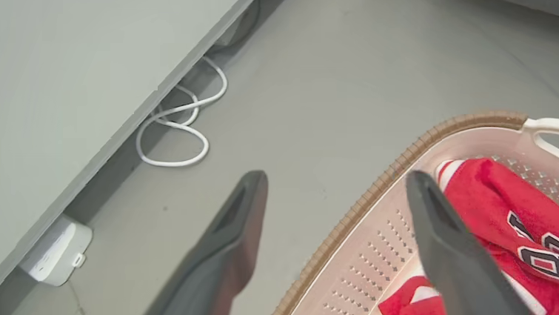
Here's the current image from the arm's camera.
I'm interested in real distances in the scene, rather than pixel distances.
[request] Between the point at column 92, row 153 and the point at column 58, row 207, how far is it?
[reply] 3.7 in.
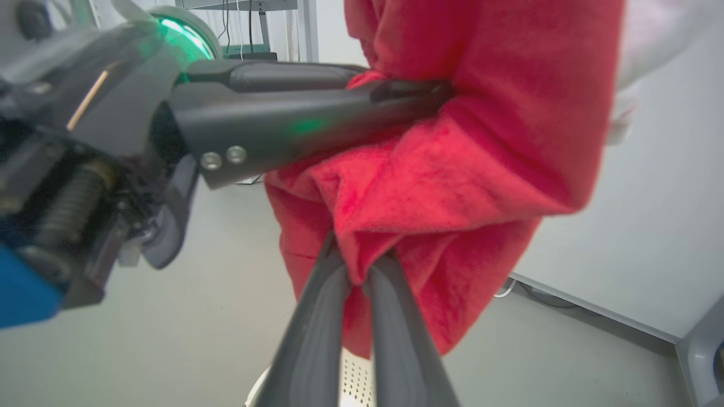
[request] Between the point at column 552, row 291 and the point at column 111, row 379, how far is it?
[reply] 38.3 in.
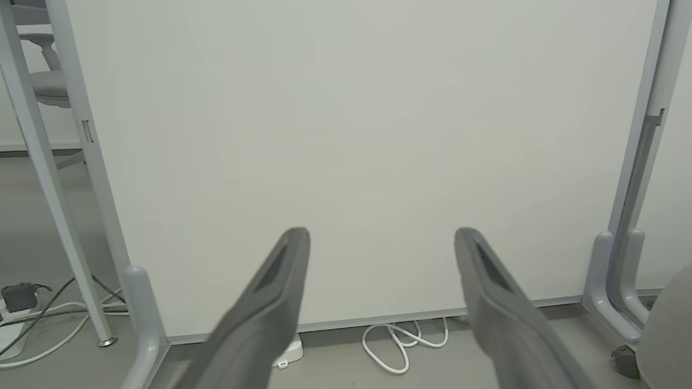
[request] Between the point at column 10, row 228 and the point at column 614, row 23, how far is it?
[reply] 83.5 in.
